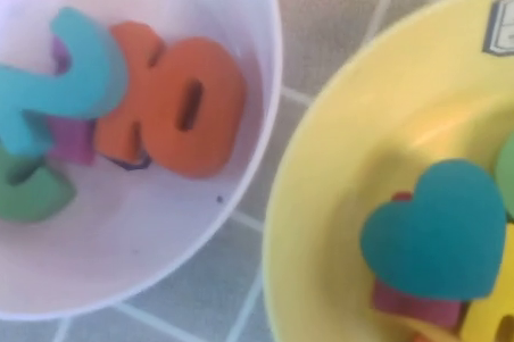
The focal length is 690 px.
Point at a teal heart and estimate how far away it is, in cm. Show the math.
Position in the image: (440, 232)
Endpoints: (365, 223), (503, 234)
Apparent span = √((503 − 365)² + (234 − 223)²) = 138 px
Physical span ≈ 3.3 cm
Distance = focal length × physical span / apparent span = 690 × 3.3 / 138 = 16.5 cm
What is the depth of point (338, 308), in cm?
18.3
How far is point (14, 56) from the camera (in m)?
0.210
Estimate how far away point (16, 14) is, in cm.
21.0
